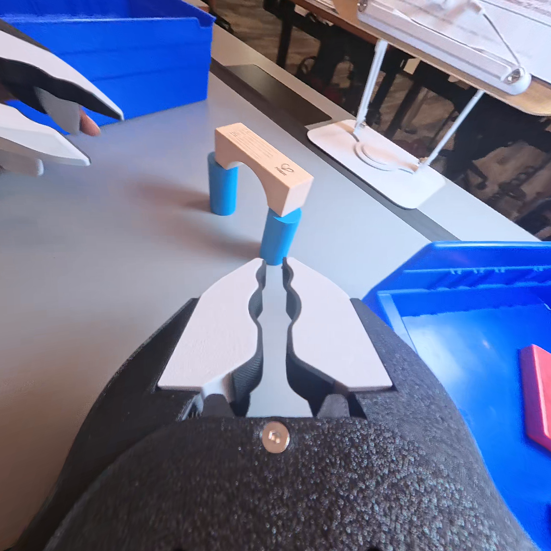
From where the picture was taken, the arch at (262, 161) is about 18.4cm away.
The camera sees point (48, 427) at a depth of 14.3cm.
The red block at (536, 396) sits 20.5cm from the camera.
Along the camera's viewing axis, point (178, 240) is 23.6cm out.
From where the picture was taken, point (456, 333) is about 24.0cm away.
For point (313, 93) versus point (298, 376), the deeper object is point (313, 93).
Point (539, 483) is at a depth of 17.9cm.
